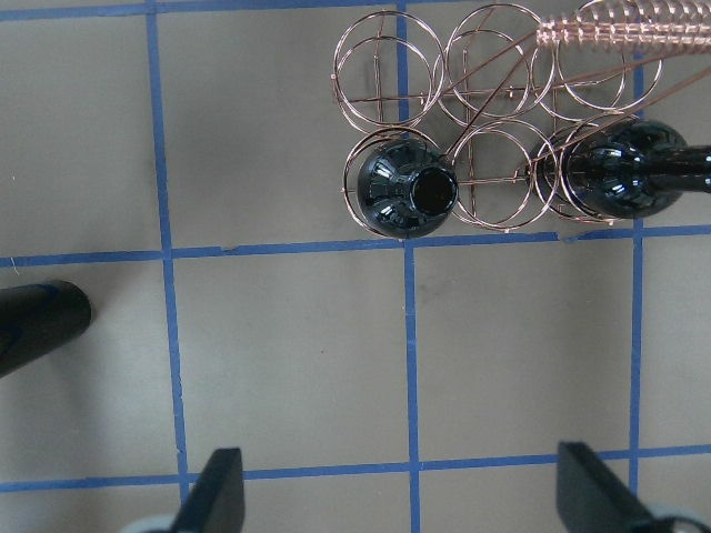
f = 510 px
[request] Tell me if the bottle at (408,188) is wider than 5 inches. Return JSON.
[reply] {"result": false}
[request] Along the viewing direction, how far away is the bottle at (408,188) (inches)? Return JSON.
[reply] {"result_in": 10.7}
